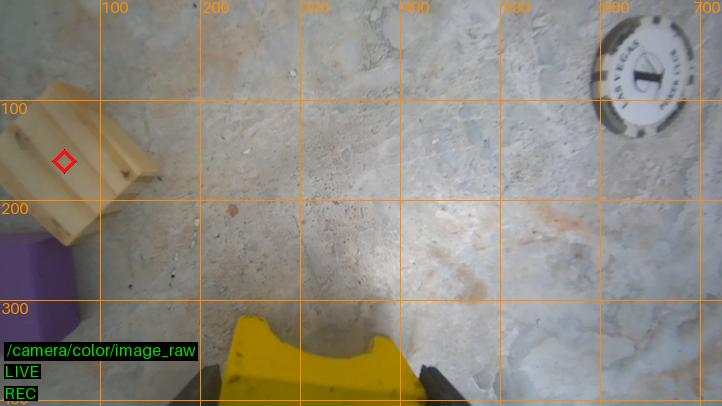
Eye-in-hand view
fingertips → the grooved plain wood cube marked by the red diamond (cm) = 9
